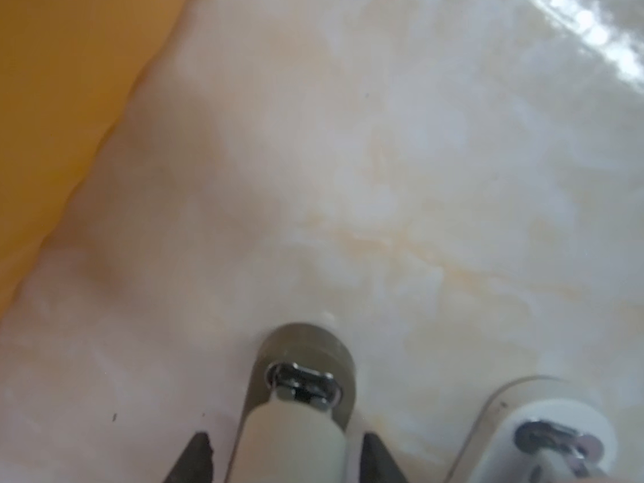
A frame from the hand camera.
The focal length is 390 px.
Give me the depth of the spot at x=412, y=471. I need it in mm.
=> 115 millimetres.
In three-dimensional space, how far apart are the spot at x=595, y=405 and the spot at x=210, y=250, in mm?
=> 101 millimetres.
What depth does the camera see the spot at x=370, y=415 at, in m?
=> 0.110 metres.
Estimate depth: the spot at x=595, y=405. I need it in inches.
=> 4.0 inches.
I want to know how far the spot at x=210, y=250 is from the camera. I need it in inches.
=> 3.9 inches.
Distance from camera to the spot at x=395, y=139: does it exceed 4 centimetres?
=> Yes.
